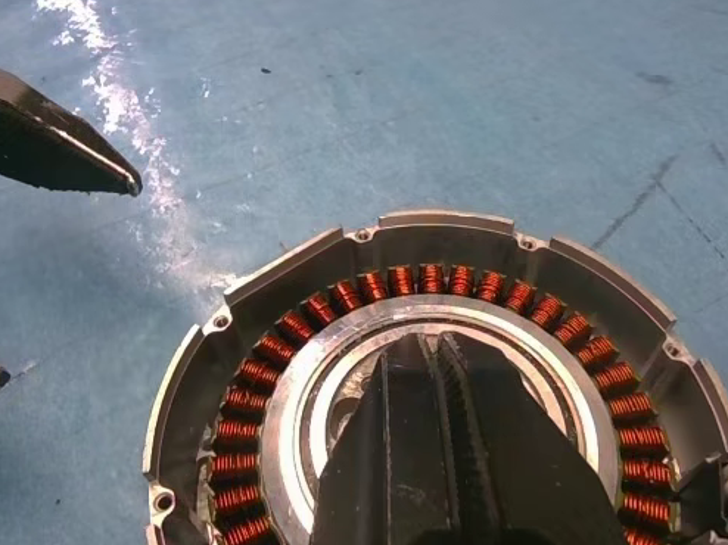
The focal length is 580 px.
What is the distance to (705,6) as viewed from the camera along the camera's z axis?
0.248m

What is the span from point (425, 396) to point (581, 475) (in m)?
0.021

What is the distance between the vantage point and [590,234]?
0.548ft

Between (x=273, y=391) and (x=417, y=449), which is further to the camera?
(x=273, y=391)

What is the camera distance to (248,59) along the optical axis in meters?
0.238

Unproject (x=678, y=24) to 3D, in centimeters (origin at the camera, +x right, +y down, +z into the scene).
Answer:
(12.9, -10.2, 23.9)

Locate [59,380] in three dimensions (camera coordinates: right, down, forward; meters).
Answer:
(-0.077, 0.028, 0.145)

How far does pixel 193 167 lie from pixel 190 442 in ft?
0.378

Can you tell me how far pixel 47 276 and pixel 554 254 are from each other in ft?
0.461

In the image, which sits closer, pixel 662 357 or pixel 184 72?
pixel 662 357

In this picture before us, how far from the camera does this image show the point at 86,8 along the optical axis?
280 millimetres

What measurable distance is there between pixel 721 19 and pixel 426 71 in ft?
0.418

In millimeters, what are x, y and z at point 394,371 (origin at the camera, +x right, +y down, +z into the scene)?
(4, 14, 84)

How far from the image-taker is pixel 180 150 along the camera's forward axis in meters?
0.202

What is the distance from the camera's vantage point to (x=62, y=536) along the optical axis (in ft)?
0.398

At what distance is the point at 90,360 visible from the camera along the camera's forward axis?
0.489 feet

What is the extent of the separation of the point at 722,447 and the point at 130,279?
0.148m

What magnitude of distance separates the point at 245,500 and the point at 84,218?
4.80 inches

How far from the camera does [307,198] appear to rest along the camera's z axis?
0.182 metres

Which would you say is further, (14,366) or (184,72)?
(184,72)

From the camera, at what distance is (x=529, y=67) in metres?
0.223

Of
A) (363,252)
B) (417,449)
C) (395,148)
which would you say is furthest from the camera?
(395,148)

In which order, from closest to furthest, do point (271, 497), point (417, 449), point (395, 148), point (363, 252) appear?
point (417, 449) < point (271, 497) < point (363, 252) < point (395, 148)
